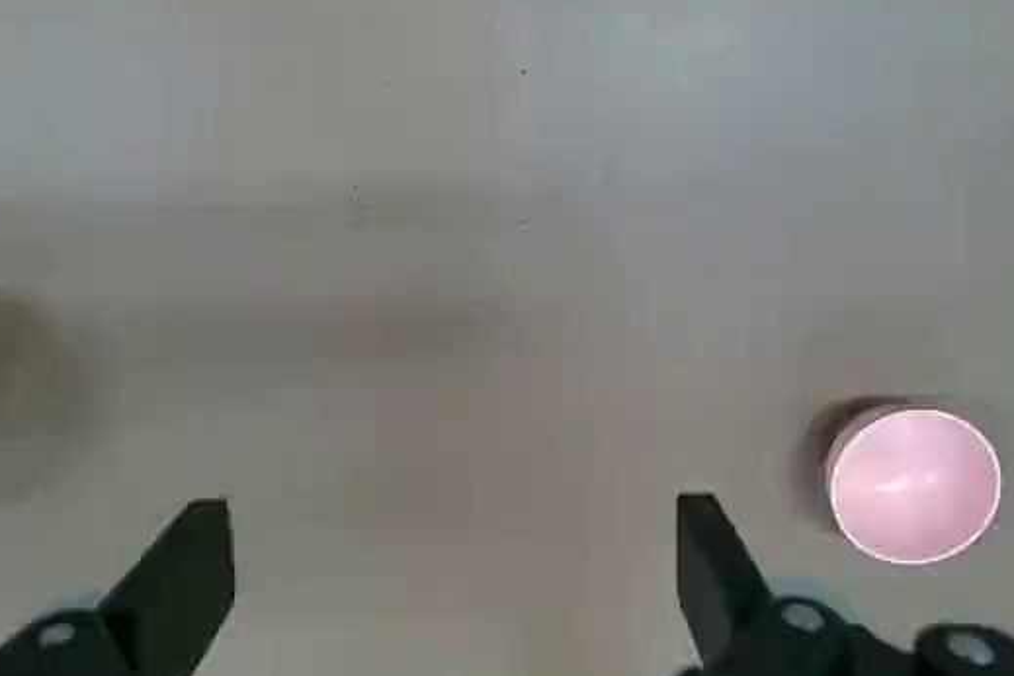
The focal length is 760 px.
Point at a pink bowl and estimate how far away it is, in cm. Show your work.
Position in the image: (915, 481)
Opposite edges: (827, 485), (1001, 485)
Span in the image = 1001 - 827 = 174 px
True span ~ 12.3 cm
Distance from the camera = focal length * true span / span in the image = 760 * 12.3 / 174 = 53.7 cm
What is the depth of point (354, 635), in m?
0.65
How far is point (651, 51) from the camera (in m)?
0.56
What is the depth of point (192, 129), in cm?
58.9
